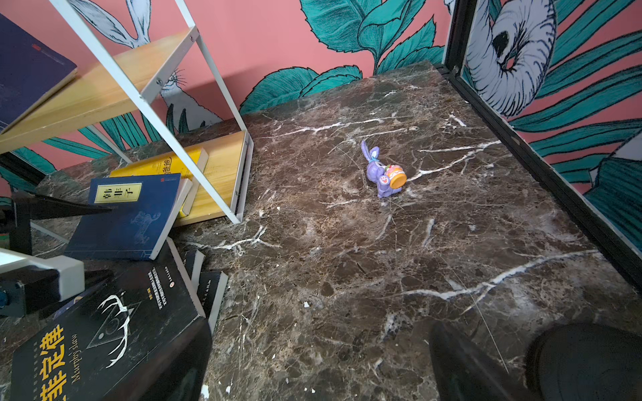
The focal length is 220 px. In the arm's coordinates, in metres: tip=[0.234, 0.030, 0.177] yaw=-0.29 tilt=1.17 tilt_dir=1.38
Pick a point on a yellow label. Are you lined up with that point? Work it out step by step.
Yellow label: pixel (118, 193)
Where the gripper would land if it went straight down: (359, 376)
Offset right in the image ≈ -0.355 m
Offset up in the image ≈ 0.224 m
Image right, in the arm's axes = (cos(yaw), sin(yaw)) = (cos(-0.29), sin(-0.29)) = (0.958, -0.286)
Image up, in the arm's axes = (-sin(yaw), cos(yaw)) = (0.286, 0.958)
Move = offset right × image right + offset up × image up = -0.355 × (0.958, -0.286) + 0.224 × (0.286, 0.958) = (-0.276, 0.316) m
Target = tip + move = (0.234, 0.030) + (-0.276, 0.316) = (-0.042, 0.346) m
Distance to move = √((-0.276)² + 0.316²) = 0.420 m
Lined up (within 0.02 m)? 0.420 ≥ 0.02, so no
